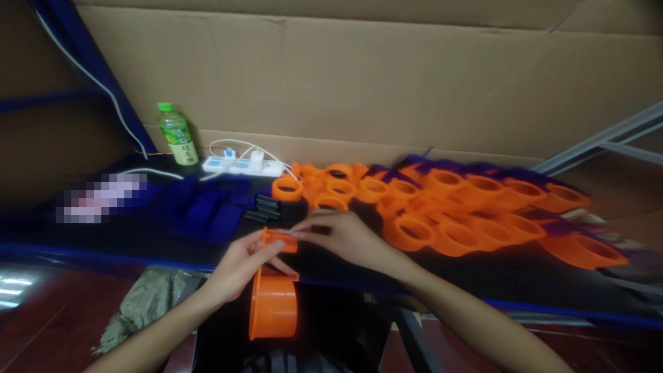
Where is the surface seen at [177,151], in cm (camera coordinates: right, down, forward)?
(-39.6, -12.4, 35.2)

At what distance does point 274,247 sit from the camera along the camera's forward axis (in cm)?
22.1

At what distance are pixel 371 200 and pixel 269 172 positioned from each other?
0.29 meters

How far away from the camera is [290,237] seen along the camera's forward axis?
0.25 metres

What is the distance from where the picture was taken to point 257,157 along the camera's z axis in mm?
409

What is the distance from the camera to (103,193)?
25.4cm

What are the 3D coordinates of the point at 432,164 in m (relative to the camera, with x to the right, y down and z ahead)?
(0.258, -0.081, 0.570)

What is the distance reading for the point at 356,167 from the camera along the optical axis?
53.3cm

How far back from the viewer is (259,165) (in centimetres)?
42.1

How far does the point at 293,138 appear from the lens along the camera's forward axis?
52.8cm

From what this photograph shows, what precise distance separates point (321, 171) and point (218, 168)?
0.924 ft

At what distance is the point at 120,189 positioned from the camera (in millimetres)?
277

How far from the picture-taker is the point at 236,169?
1.378ft

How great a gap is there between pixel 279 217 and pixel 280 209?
0.03 meters

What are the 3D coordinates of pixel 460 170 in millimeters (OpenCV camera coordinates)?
(313, -55, 564)

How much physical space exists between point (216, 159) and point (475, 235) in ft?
2.04
